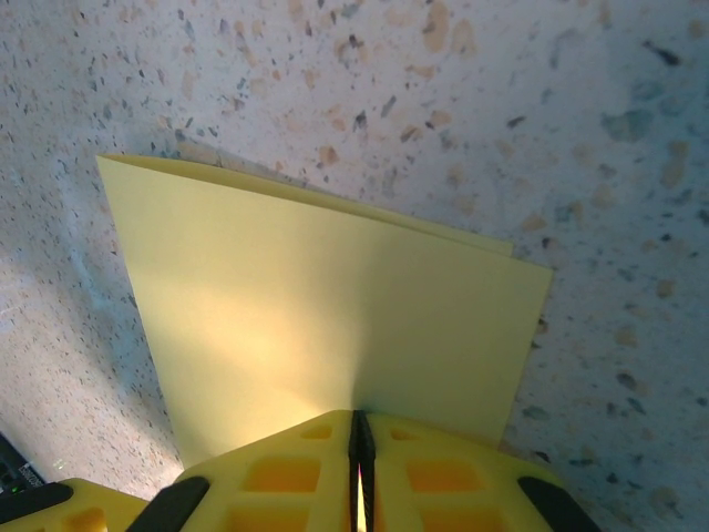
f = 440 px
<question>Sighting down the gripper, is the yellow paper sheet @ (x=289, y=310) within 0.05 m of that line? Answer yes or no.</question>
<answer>yes</answer>
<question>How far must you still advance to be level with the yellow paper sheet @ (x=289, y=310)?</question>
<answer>About 0.8 cm, forward only.</answer>
